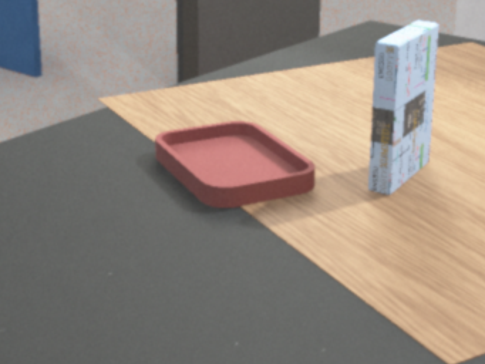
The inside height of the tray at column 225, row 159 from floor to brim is 0.8 centimeters.
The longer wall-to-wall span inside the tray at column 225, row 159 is 8.5 centimeters.
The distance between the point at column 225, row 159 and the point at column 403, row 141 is 10.2 centimeters.
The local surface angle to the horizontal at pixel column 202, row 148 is 1 degree.
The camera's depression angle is 23 degrees.
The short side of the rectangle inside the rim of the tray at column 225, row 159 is 5.8 centimeters.
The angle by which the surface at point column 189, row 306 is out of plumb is 90 degrees.
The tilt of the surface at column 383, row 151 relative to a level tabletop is 90 degrees.
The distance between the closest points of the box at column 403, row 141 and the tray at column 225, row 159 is 2.9 centimeters.
